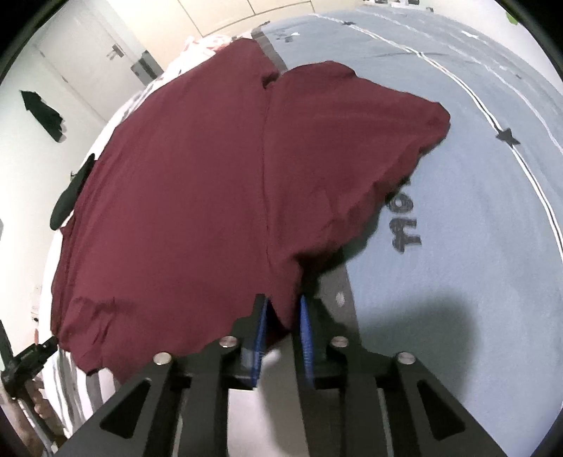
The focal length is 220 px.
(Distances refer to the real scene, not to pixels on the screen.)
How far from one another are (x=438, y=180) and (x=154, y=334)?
0.783 ft

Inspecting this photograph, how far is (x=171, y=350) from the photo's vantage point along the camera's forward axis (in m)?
0.127

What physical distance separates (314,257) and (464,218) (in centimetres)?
10.8

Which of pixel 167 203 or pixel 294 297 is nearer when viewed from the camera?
pixel 294 297

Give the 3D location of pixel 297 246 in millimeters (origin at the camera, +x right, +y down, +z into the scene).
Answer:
(9, 2, 116)

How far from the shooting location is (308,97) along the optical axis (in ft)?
0.543

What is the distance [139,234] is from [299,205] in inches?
6.26

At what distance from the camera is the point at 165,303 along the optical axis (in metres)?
0.141

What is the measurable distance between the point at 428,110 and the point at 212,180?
202 millimetres

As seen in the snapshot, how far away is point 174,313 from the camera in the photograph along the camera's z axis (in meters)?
0.136

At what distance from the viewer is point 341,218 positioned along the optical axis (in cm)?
11.3

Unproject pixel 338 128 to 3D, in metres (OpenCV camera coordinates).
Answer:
(0.043, -0.085, 0.140)

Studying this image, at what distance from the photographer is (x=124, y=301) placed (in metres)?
0.152

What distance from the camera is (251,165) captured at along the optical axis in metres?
0.161

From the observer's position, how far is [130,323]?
143mm

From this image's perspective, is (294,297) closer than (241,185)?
Yes

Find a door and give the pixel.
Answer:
[92,59]

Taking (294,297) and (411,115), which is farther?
(411,115)
